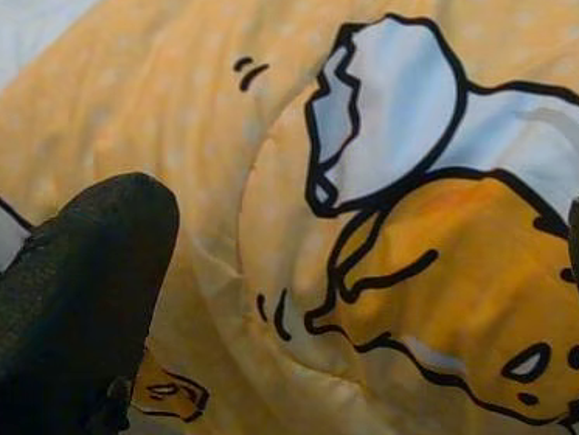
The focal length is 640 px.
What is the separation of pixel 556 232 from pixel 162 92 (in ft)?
0.778

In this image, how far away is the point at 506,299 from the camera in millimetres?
279

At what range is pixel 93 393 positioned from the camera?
0.243 ft

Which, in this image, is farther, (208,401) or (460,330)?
(208,401)

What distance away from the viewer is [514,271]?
10.86 inches

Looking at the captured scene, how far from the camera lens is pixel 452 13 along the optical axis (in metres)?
0.340

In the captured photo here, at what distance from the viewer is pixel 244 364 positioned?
387mm

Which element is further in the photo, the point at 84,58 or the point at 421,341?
the point at 84,58

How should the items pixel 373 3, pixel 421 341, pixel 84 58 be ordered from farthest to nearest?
pixel 84 58 > pixel 373 3 > pixel 421 341

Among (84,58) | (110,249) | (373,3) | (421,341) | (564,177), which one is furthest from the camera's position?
(84,58)

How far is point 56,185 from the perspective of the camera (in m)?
0.407

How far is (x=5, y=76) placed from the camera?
467 mm

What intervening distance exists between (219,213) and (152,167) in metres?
0.052

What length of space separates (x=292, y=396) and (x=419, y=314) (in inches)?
4.42

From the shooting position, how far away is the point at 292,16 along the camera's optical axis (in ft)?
1.246

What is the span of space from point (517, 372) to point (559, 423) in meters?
0.034

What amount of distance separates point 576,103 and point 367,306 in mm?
140

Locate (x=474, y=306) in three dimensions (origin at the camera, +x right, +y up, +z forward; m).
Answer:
(0.085, -0.041, 0.289)

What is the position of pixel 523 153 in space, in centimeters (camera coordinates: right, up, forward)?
(10.8, 3.0, 28.5)

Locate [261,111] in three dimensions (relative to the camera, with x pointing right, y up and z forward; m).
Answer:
(-0.015, 0.059, 0.349)

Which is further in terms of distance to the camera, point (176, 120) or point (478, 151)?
point (176, 120)

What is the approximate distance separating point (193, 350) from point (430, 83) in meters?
0.226

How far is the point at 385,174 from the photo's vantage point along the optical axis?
1.031 feet
